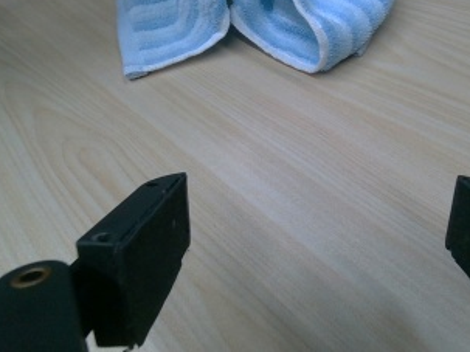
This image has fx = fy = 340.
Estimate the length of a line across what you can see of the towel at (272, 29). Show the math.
Physical span ≈ 16.9 cm
Opposite edges: (118, 29), (374, 29)
Apparent span = 374 - 118 = 256 px
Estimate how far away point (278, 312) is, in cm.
12.4
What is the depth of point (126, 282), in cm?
6.7
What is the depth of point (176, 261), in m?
0.090
